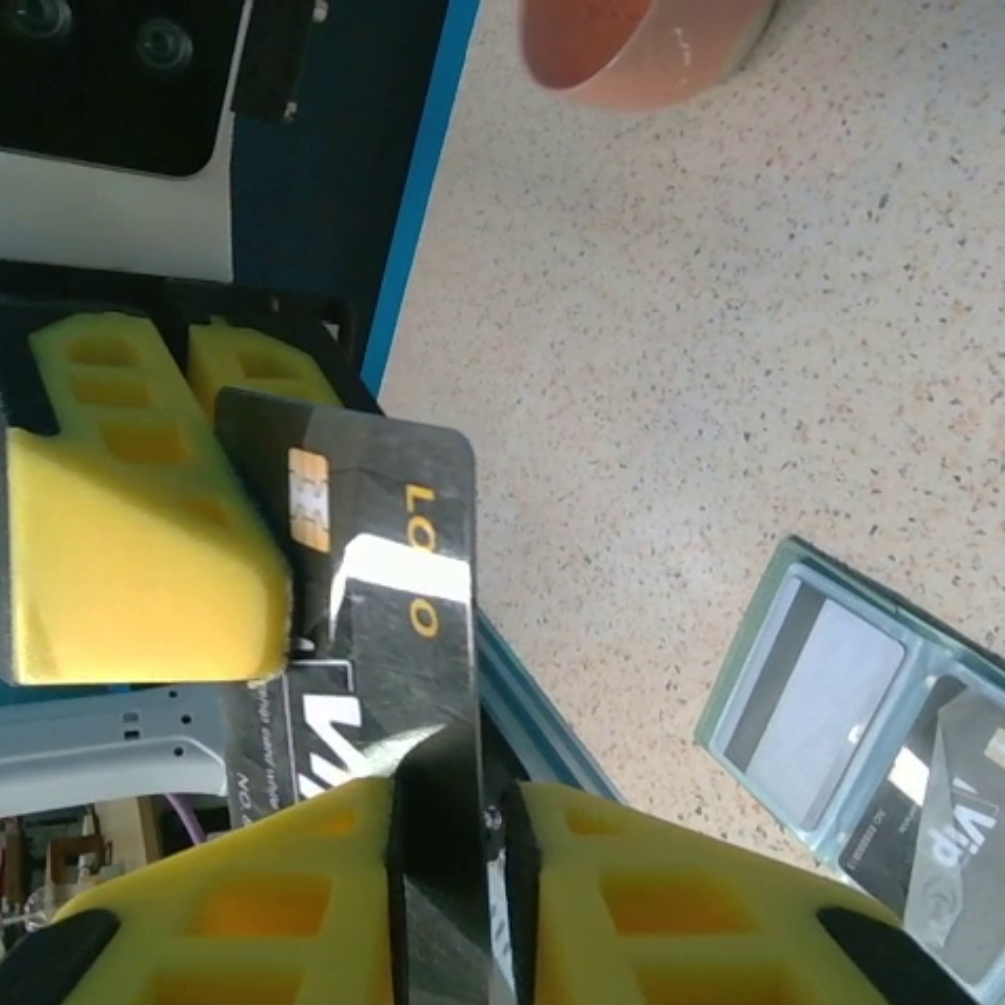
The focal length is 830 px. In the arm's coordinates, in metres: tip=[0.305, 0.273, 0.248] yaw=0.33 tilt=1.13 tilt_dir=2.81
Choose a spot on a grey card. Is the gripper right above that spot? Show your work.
Grey card: at (820, 700)
Spot straight below the gripper: right of the image
Error right in the image ≈ -0.125 m
Error up in the image ≈ -0.009 m
Image right, in the arm's axes = (cos(yaw), sin(yaw)) = (cos(0.33), sin(0.33)) = (0.946, 0.324)
Image up, in the arm's axes = (-sin(yaw), cos(yaw)) = (-0.324, 0.946)
Move = error right · image right + error up · image up = -0.125 · (0.946, 0.324) + (-0.009) · (-0.324, 0.946) = (-0.115, -0.049) m
Target = tip + move = (0.305, 0.273) + (-0.115, -0.049) = (0.190, 0.224) m
Distance to move = √((-0.115)² + (-0.049)²) = 0.125 m
Lined up (within 0.02 m)? 0.125 ≥ 0.02, so no
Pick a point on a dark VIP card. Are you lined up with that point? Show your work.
Dark VIP card: at (984, 814)
Spot straight below the gripper: right of the image
Error right in the image ≈ -0.066 m
Error up in the image ≈ -0.041 m
Image right, in the arm's axes = (cos(yaw), sin(yaw)) = (cos(0.33), sin(0.33)) = (0.946, 0.324)
Image up, in the arm's axes = (-sin(yaw), cos(yaw)) = (-0.324, 0.946)
Move = error right · image right + error up · image up = -0.066 · (0.946, 0.324) + (-0.041) · (-0.324, 0.946) = (-0.049, -0.060) m
Target = tip + move = (0.305, 0.273) + (-0.049, -0.060) = (0.256, 0.213) m
Distance to move = √((-0.049)² + (-0.060)²) = 0.077 m
Lined up (within 0.02 m)? 0.077 ≥ 0.02, so no
